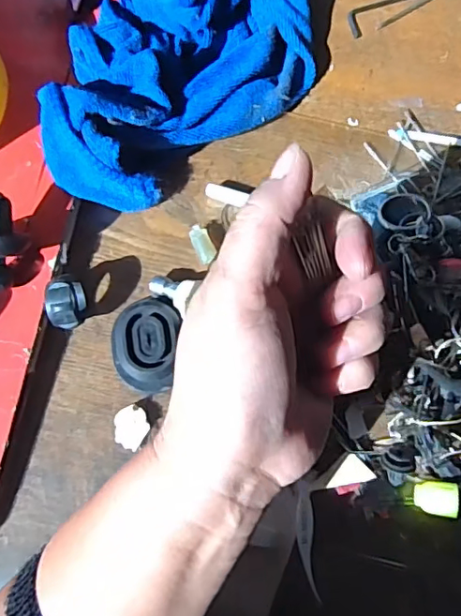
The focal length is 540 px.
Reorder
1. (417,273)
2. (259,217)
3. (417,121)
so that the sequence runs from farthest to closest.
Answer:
(417,121), (417,273), (259,217)

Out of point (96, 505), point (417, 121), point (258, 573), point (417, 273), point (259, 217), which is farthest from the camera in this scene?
point (417, 121)

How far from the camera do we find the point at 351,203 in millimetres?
329

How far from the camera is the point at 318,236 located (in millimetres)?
206

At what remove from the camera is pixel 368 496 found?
11.20 inches

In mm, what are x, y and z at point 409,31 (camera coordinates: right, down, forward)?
(119, -183, 363)

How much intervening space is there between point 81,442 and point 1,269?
10.2 centimetres

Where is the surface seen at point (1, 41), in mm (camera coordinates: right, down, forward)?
(-145, -168, 336)

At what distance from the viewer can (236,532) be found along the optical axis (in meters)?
0.193

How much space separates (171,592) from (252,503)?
4.3cm

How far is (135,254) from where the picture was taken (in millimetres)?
321

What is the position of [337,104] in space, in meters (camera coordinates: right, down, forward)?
(0.068, -0.130, 0.349)

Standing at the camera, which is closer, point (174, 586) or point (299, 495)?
point (174, 586)

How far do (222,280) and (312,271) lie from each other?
0.048 m

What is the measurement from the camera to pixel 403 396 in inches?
11.68

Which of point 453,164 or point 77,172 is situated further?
point 453,164

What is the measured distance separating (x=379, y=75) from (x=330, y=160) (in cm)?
7.1

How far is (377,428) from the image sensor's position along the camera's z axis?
29.6cm

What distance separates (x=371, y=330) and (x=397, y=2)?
0.900 feet

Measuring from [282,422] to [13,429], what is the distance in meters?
0.166

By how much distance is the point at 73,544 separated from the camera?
19.9 cm

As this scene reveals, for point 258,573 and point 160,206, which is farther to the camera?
point 160,206

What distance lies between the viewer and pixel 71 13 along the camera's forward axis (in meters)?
0.337
